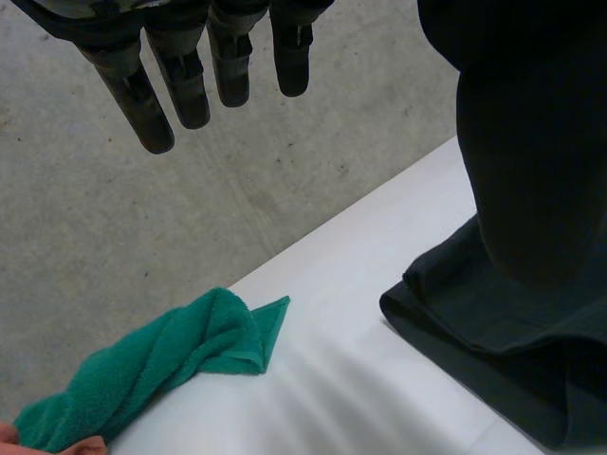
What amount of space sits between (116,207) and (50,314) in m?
0.20

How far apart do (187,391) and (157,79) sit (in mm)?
500

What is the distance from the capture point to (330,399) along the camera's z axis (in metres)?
0.27

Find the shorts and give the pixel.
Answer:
[511, 351]

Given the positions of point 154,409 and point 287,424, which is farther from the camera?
point 154,409

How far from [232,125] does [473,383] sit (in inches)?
22.92

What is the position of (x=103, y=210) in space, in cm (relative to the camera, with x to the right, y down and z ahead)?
(-32.7, -3.2, 60.4)

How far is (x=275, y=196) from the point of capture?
71.1 centimetres

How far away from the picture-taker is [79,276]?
1.953 ft

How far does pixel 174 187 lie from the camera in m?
0.64

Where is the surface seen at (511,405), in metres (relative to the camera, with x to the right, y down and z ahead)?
(0.110, 0.093, 0.196)

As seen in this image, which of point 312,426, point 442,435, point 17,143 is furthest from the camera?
point 17,143

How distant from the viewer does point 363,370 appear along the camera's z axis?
28.2 centimetres

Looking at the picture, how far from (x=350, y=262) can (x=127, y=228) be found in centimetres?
38.2

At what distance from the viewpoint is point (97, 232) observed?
0.60m

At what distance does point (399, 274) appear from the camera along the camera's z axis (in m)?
0.39

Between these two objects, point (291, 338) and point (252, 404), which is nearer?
point (252, 404)

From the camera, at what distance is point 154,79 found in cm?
61.9
